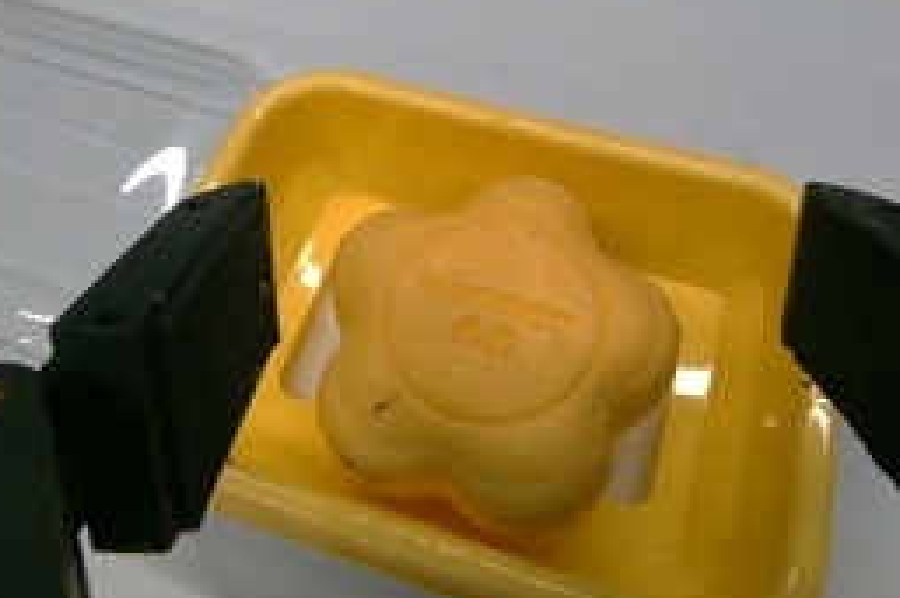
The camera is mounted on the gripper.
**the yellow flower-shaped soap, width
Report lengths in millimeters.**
approximately 58 millimeters

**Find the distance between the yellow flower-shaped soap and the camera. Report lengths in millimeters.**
approximately 125 millimeters

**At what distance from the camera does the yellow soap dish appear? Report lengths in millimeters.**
approximately 142 millimeters

